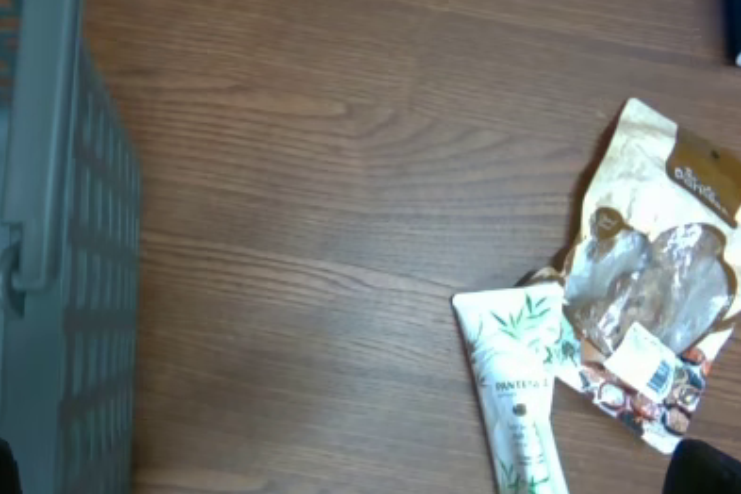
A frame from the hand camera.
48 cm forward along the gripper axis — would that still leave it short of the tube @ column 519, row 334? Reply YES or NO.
NO
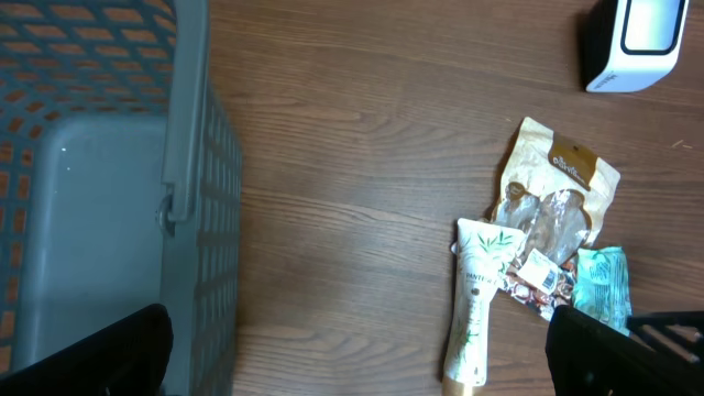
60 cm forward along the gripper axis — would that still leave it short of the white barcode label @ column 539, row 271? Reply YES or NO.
NO
